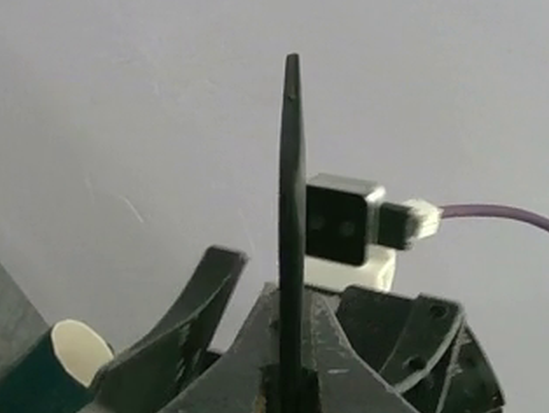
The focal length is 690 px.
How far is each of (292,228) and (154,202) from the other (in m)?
0.777

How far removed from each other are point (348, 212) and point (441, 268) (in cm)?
48.2

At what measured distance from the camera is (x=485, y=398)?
374 mm

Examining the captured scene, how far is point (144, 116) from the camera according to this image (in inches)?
34.04

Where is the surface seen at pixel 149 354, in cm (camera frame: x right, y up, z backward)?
(-5.3, -6.3, -29.0)

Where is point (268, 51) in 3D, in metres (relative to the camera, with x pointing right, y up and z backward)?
(-0.007, 0.184, -0.825)

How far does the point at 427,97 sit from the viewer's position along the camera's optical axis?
0.790 m

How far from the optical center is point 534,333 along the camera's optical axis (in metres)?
0.787

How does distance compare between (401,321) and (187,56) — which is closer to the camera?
(401,321)

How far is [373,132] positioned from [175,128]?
9.59 inches

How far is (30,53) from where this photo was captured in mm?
891

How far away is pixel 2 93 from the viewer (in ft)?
2.963

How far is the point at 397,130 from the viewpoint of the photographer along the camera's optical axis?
2.623 ft

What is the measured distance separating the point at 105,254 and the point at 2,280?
12.7 centimetres

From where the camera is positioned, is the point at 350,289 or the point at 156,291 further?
the point at 156,291

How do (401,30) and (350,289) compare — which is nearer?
(350,289)

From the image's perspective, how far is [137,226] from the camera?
876 millimetres
